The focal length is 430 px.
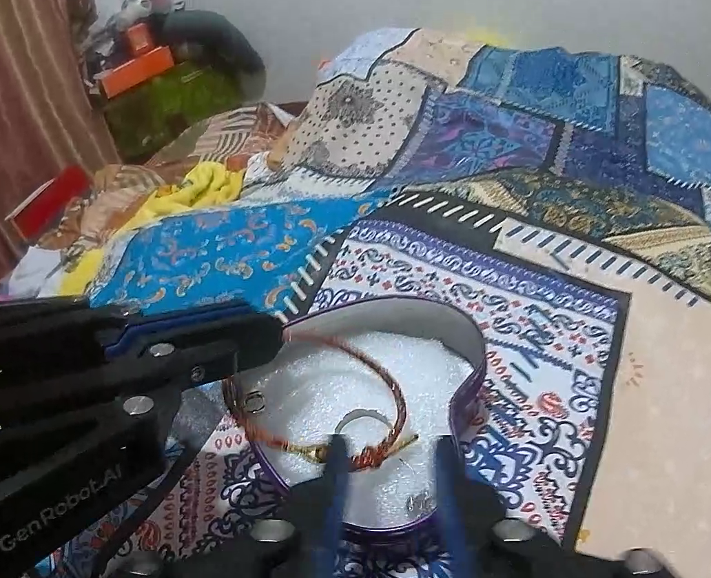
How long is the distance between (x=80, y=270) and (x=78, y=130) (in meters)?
1.47

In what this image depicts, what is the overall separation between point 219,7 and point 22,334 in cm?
192.0

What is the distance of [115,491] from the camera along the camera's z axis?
0.07 m

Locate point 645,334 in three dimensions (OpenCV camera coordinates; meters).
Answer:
(0.152, 0.020, 0.186)

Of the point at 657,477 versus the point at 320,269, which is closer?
the point at 657,477

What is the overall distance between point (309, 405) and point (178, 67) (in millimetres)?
1664

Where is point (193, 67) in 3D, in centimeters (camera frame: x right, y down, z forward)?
(-64.3, -88.9, 143.4)

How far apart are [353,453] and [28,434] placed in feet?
0.34

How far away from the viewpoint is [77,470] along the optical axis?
0.06 metres

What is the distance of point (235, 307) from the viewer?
0.14 meters

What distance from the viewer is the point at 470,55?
0.66 meters

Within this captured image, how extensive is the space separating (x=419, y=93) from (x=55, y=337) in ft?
1.97

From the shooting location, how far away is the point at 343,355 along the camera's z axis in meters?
0.18

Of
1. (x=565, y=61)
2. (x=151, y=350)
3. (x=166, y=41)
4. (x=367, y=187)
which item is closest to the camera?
(x=151, y=350)

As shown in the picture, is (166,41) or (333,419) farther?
(166,41)

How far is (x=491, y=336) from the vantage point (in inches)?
8.00

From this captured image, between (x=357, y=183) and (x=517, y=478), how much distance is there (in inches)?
16.64

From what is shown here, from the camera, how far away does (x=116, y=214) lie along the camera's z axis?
82.3cm

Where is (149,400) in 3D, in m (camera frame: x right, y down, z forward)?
(-0.047, 0.024, 0.086)

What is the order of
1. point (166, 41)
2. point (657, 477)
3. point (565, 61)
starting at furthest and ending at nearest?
point (166, 41) → point (565, 61) → point (657, 477)

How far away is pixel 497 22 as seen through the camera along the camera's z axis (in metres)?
1.14

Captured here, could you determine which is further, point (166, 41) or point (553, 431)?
point (166, 41)

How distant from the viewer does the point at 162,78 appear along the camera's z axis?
1.35m
